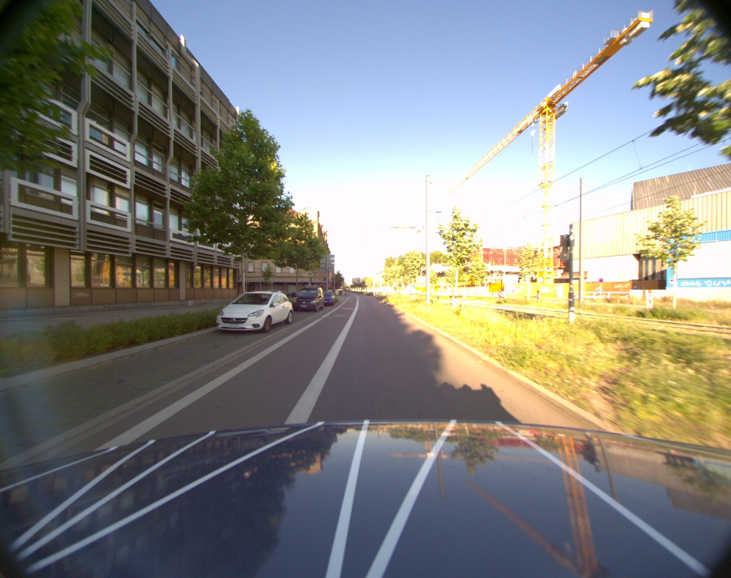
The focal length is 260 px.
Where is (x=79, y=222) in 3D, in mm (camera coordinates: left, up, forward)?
(13758, 3295, 12284)

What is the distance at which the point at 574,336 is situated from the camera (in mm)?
6853

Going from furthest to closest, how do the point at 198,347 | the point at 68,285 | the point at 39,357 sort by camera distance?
the point at 68,285
the point at 198,347
the point at 39,357

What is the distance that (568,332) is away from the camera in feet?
25.4

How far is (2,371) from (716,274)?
54501mm

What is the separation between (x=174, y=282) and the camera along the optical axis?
19.5 meters

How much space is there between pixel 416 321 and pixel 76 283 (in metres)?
19.7

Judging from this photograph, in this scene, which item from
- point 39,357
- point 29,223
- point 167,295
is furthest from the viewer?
point 167,295

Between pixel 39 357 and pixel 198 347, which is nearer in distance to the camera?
pixel 39 357

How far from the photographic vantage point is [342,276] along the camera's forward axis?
7893 centimetres

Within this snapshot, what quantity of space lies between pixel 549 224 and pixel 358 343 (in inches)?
2750

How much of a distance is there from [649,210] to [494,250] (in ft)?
90.2

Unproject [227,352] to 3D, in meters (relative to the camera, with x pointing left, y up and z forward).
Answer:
(3.79, -1.64, 6.95)

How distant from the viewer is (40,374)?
4881 mm

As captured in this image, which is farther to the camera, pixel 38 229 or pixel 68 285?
pixel 68 285

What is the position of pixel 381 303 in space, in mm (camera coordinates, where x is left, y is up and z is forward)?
(-1595, -1315, 28896)

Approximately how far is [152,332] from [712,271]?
175 feet

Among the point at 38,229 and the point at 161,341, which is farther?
the point at 38,229

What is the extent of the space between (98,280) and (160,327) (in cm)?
1227

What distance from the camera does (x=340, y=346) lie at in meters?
7.62

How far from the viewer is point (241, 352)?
6884 mm

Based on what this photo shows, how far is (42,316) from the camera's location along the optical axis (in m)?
11.8

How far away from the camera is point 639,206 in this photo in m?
61.5
